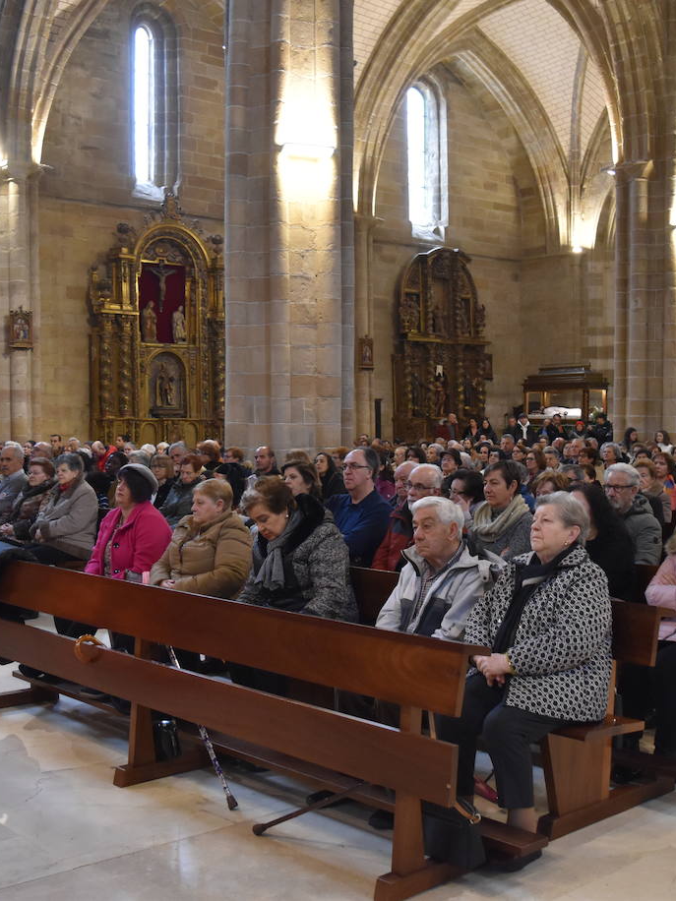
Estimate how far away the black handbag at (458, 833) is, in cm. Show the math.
Edges: (455, 803), (456, 867)
Physical size ≈ 20.6 cm
Apparent size = √((456 − 455)² + (867 − 803)²) = 64 px
Focal length ≈ 1070 px
Depth = focal length × physical size / apparent size = 1070 × 20.6 / 64 = 344.4 cm
